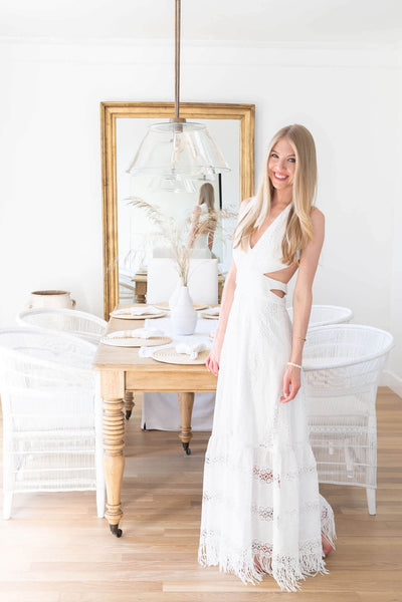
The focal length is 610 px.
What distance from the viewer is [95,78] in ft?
15.0

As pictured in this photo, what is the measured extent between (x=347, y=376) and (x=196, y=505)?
93cm

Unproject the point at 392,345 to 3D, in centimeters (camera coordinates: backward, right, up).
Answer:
(-264, 82, -19)

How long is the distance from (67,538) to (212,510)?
2.23 ft

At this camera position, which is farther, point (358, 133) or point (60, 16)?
point (358, 133)

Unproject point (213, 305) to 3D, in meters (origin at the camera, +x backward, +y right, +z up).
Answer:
(-4.04, 0.08, -0.03)

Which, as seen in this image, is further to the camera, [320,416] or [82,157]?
[82,157]

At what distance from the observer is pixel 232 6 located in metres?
3.70

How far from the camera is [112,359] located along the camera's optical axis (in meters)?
2.51

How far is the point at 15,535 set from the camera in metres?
2.54

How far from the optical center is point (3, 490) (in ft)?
9.43

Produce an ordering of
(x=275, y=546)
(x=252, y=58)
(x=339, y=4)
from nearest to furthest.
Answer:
(x=275, y=546) < (x=339, y=4) < (x=252, y=58)

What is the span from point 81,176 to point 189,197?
0.83 m

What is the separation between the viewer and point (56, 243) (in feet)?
15.5

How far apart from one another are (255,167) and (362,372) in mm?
2524

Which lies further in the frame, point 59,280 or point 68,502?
point 59,280

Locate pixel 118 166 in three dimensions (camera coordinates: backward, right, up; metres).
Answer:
(-4.64, -0.63, 1.02)

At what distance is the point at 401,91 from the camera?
15.2ft

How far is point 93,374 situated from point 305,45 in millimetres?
3185

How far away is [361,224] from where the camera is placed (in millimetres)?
4809

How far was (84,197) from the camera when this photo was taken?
468 cm

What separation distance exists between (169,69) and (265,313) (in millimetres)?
2983

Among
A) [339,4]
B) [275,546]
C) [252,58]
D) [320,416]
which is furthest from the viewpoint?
[252,58]
